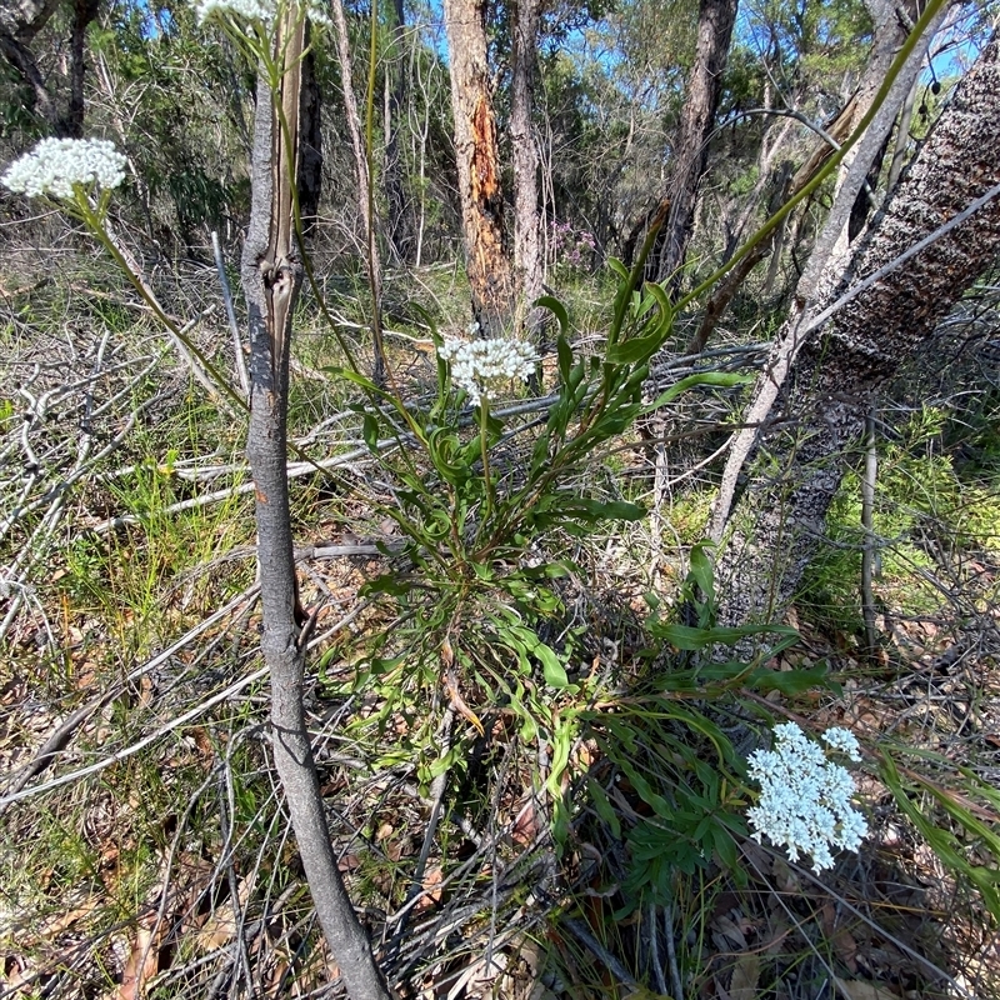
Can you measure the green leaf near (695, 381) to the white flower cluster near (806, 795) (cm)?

33.2

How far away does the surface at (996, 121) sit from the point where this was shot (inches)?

22.6

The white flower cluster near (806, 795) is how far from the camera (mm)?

494

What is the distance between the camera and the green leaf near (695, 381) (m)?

0.562

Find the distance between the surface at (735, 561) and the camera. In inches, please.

32.8

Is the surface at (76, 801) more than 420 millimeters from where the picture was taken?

yes

